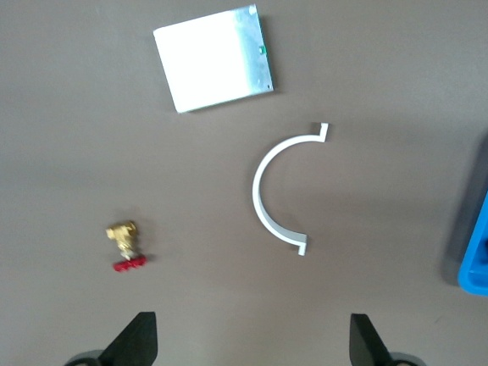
How far off are the gripper fingertips from the metal plate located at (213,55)?
a. 75.5 centimetres b. 35.0 centimetres
Answer: b.
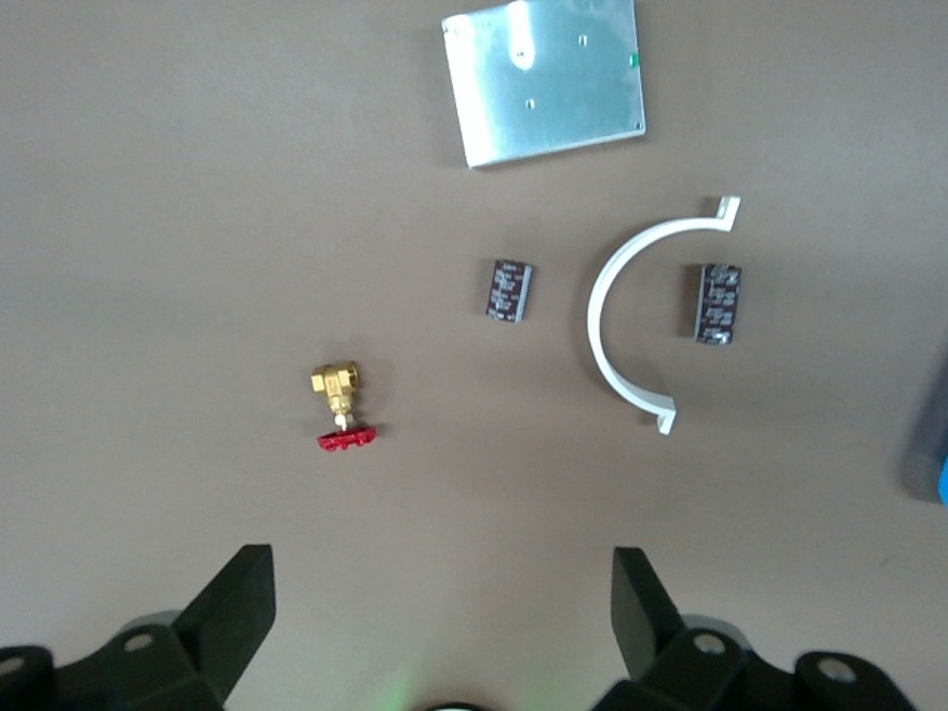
How far off are the gripper fingertips from the metal plate located at (544,70)?
a. 35.8 centimetres b. 75.6 centimetres
Answer: a.
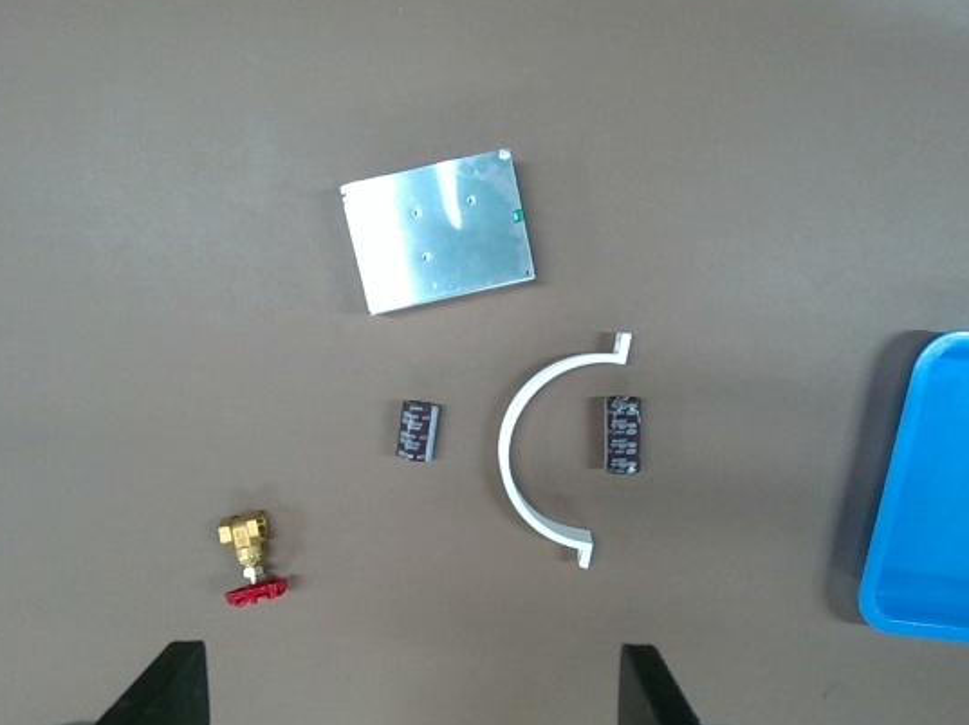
How far off are the gripper fingertips from the white curved bracket?
a. 43.8 centimetres b. 62.1 centimetres
Answer: a.
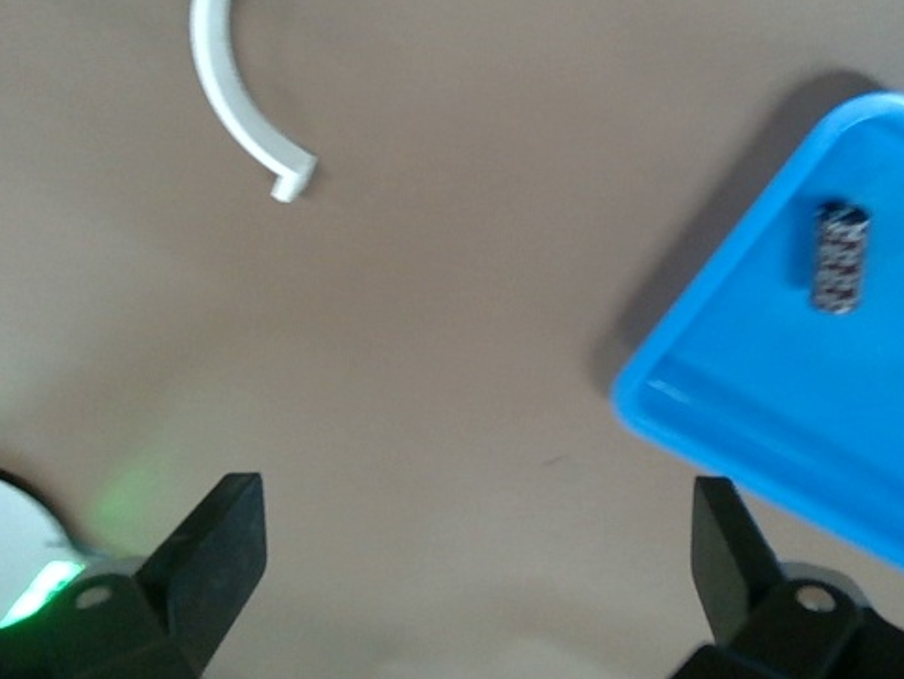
How far off are the gripper fingertips from the white curved bracket?
a. 31.9 centimetres b. 55.4 centimetres
Answer: a.
